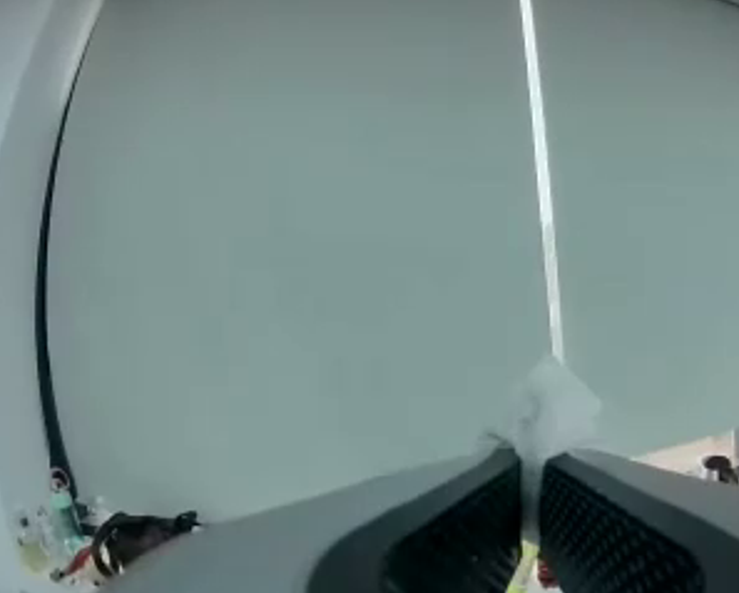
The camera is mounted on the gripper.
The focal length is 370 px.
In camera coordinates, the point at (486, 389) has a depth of 0.985 meters.
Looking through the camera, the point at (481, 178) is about 1.019 meters away.
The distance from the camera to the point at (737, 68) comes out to 0.886 meters.
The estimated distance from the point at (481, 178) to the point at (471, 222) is 0.140 meters.
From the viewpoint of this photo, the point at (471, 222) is 1.018 meters away.
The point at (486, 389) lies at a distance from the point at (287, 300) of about 0.601 meters.
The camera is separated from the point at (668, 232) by 0.916 meters.
